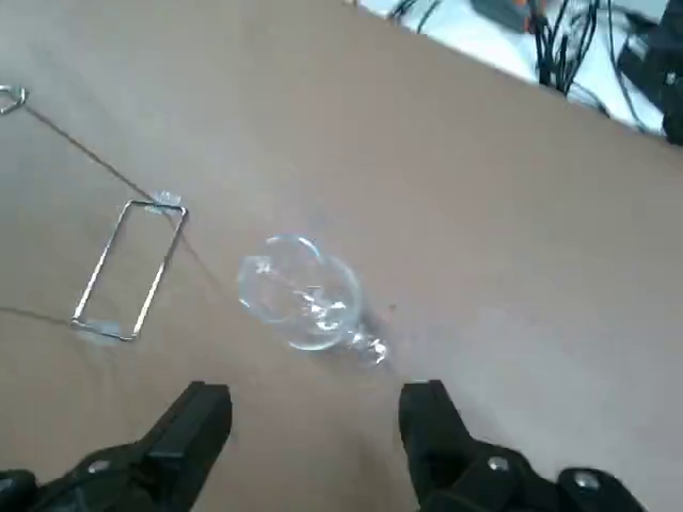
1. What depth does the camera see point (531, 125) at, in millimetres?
Point (531, 125) sits about 481 mm away.
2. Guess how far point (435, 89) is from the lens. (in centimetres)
Maybe 54.1 cm.
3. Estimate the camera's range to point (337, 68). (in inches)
Estimated at 23.9 in.
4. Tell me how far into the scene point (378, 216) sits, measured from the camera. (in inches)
19.7 in, roughly.
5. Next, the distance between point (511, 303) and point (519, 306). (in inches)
Somewhere around 0.3 in.
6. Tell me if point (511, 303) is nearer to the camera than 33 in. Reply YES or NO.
YES
